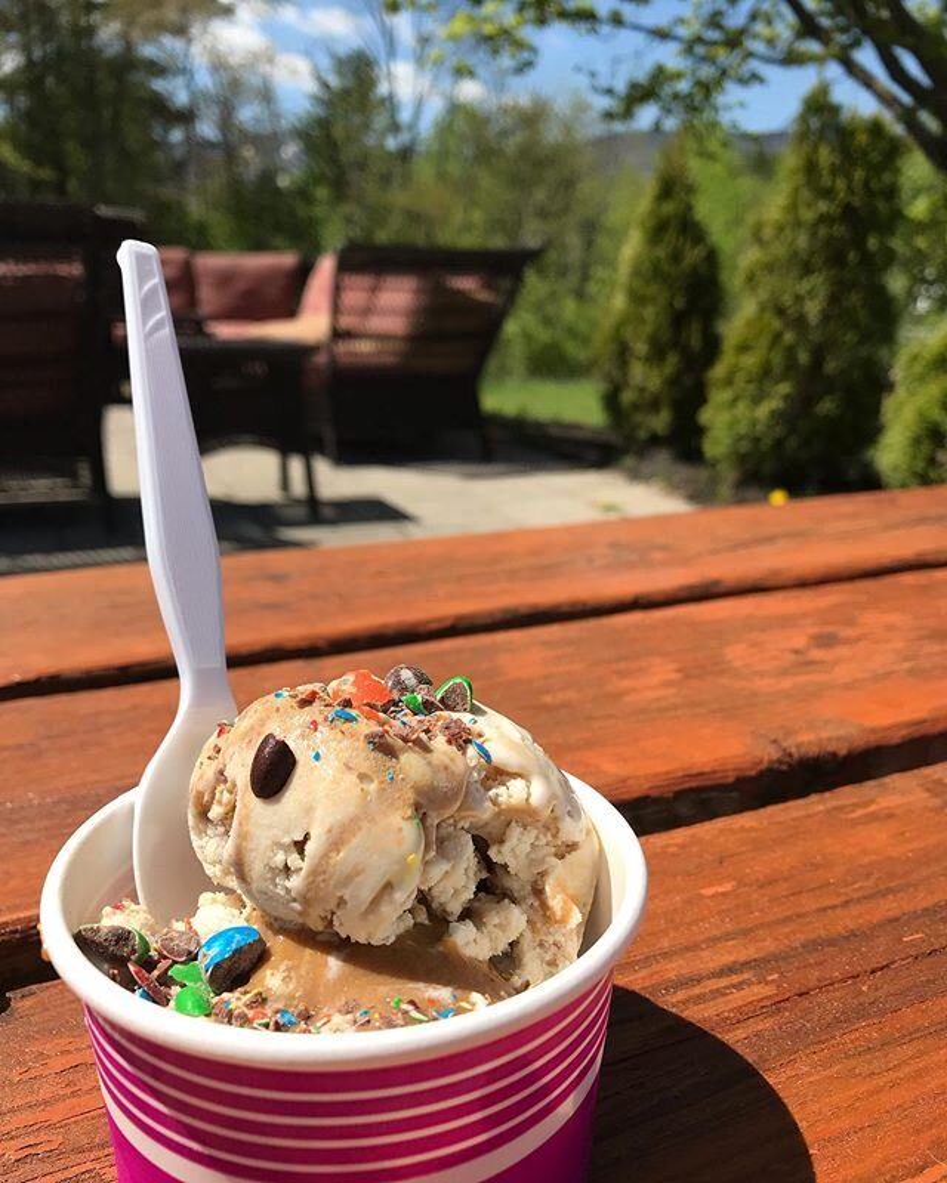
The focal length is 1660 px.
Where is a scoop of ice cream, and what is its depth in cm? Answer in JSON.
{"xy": [397, 822], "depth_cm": 26.9}
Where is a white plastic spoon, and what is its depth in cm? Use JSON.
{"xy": [172, 584], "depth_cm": 28.6}
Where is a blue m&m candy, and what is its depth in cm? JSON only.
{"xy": [231, 957], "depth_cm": 27.2}
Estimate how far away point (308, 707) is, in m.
0.275
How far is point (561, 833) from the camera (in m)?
0.278
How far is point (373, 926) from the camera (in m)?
0.270
